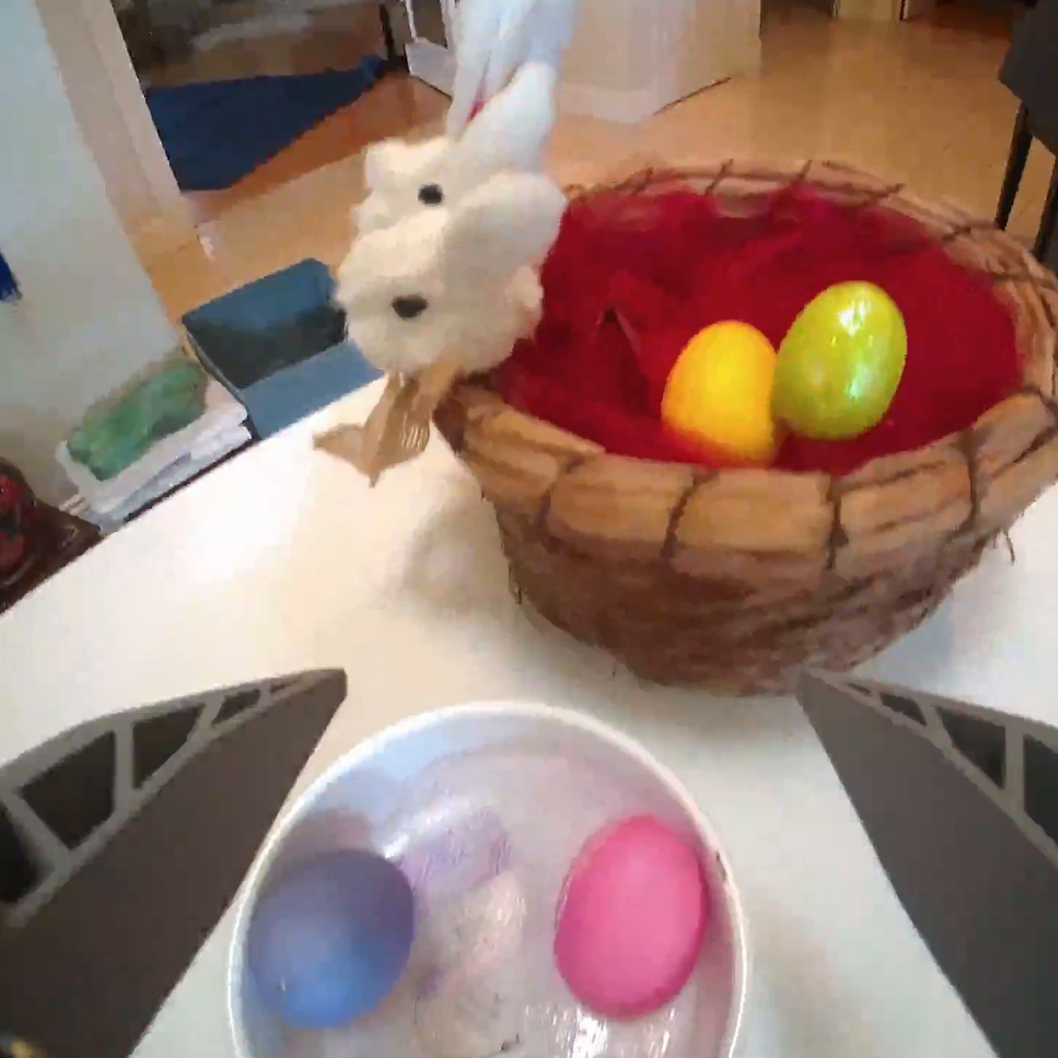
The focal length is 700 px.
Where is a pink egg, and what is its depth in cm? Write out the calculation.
Location: (631, 915)
Endpoints: (610, 1019), (658, 817)
Span in pixels = √((658 − 610)² + (1019 − 817)²) = 208 px
Actual span ≈ 5.2 cm
Distance = focal length × actual span / span in pixels = 700 × 5.2 / 208 = 17.5 cm
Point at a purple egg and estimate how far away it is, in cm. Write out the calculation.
Location: (330, 938)
Endpoints: (329, 849), (329, 1028)
Span in pixels = 1028 − 849 = 179 px
Actual span ≈ 4.5 cm
Distance = focal length × actual span / span in pixels = 700 × 4.5 / 179 = 17.6 cm
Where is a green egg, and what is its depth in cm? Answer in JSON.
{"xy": [841, 360], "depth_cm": 18.6}
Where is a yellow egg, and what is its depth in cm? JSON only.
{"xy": [721, 395], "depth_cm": 20.9}
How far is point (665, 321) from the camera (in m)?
0.263
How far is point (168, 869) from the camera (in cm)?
6.8
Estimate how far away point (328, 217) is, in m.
2.497
